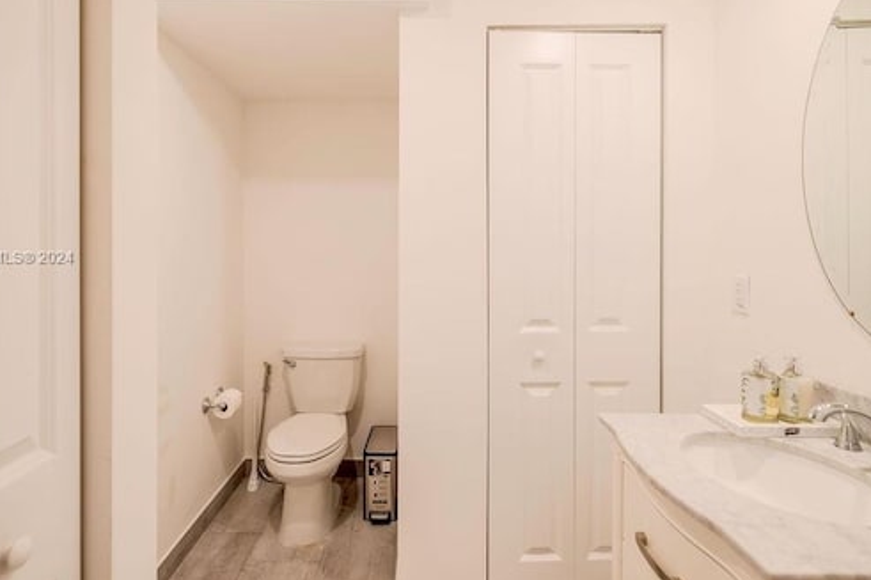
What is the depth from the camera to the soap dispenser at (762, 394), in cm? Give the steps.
Edge pixels: (759, 358), (759, 422)
True span parallel to the image plane ≈ 16.1 cm
Apparent span = 422 − 358 = 64 px
Focal length ≈ 480 px
Depth = focal length × true span / apparent span = 480 × 16.1 / 64 = 120.8 cm
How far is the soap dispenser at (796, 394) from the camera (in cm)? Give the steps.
Edge pixels: (793, 357), (792, 423)
True span parallel to the image plane ≈ 16.6 cm
Apparent span = √((793 − 792)² + (423 − 357)²) = 66 px
Depth = focal length × true span / apparent span = 480 × 16.6 / 66 = 120.7 cm
